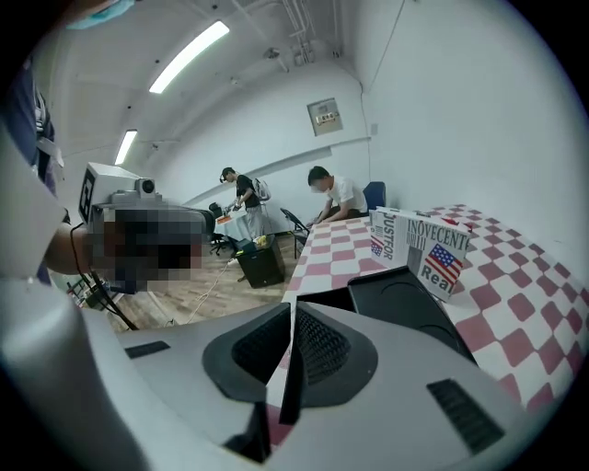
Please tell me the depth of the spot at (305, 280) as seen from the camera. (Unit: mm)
approx. 437 millimetres
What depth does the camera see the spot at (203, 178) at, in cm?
approx. 296.2 centimetres
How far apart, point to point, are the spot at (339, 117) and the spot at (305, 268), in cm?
approx. 258.3 centimetres
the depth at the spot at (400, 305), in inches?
approx. 7.7 inches
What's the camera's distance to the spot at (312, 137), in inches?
approx. 83.0 inches
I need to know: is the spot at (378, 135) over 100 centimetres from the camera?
yep
